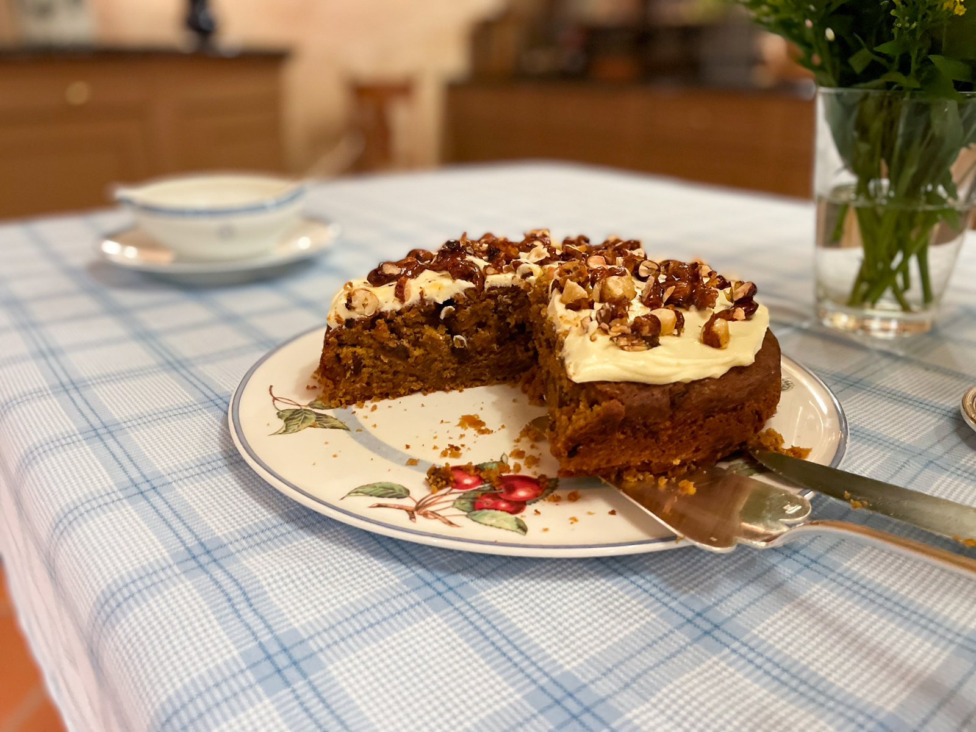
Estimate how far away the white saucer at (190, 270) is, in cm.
60.1
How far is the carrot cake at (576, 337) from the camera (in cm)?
38.1
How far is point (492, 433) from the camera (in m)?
0.331
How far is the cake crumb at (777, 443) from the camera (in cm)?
32.9
